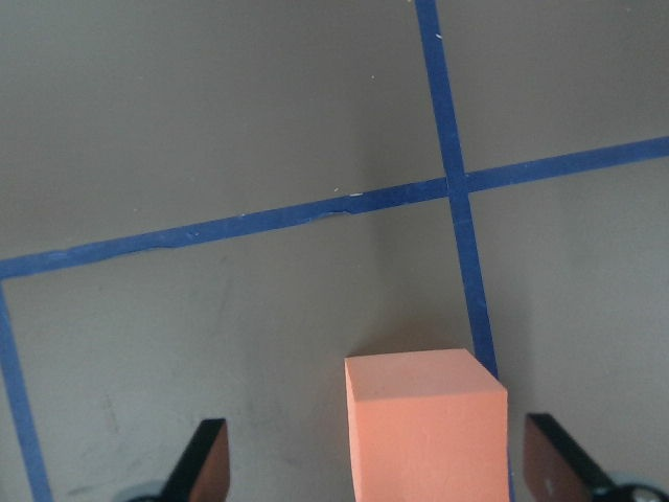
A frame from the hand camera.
Sideways move to line up with the orange block, please. No need to be exact. Write numbers in words.
Answer:
right twenty-two millimetres
How much more forward travel do the fingers need to be level with the orange block? No need to be exact. Write numbers in words.
Answer:
twenty-five millimetres
